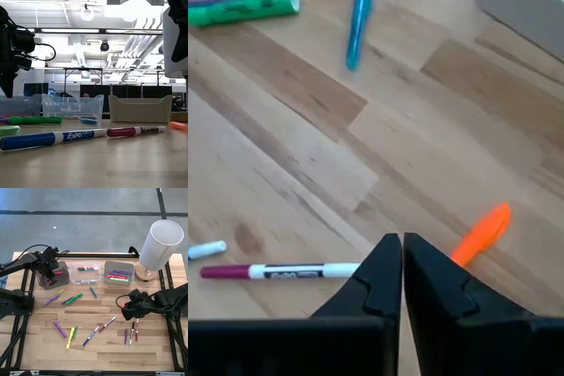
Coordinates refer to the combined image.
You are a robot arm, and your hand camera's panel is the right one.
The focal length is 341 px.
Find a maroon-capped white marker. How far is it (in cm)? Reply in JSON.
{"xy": [282, 273], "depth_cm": 26.2}
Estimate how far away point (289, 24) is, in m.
0.326
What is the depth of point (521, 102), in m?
0.248
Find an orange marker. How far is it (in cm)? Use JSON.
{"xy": [483, 232], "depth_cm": 22.7}
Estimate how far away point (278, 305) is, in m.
0.259
